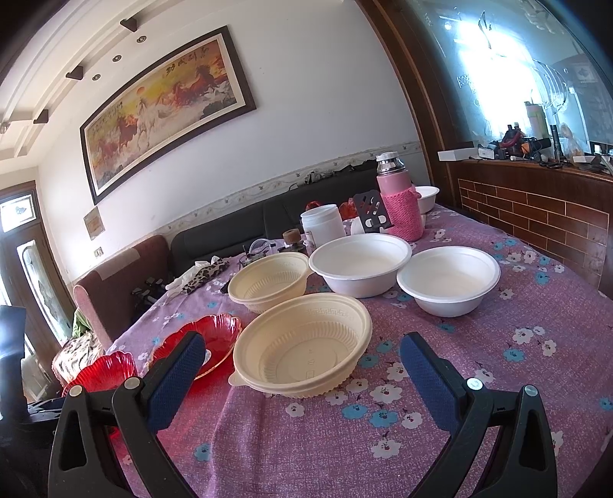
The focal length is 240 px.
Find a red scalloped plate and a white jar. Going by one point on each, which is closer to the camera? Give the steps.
Red scalloped plate: at (220, 331), depth ~ 35.3 cm
White jar: at (322, 223), depth ~ 47.2 cm
Depths: 35.3 < 47.2
Closer to the camera: red scalloped plate
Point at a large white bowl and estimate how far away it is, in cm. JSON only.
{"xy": [428, 192], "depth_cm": 58.0}
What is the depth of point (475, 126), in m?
0.956
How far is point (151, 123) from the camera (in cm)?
147.8
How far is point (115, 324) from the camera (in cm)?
108.7
